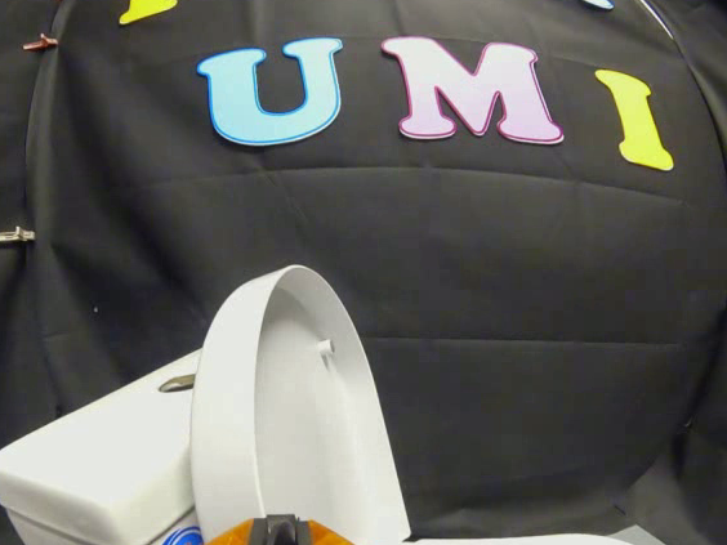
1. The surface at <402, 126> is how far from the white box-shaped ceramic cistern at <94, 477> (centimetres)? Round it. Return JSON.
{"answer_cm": 87}
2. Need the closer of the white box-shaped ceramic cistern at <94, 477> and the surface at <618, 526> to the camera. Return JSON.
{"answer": "white box-shaped ceramic cistern at <94, 477>"}
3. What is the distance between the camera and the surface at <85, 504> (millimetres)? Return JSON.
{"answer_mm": 113}
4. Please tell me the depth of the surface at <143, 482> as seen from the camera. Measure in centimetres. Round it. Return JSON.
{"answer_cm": 13}
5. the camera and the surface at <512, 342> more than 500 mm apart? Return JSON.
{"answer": true}
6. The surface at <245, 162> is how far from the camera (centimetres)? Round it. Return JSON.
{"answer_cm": 83}
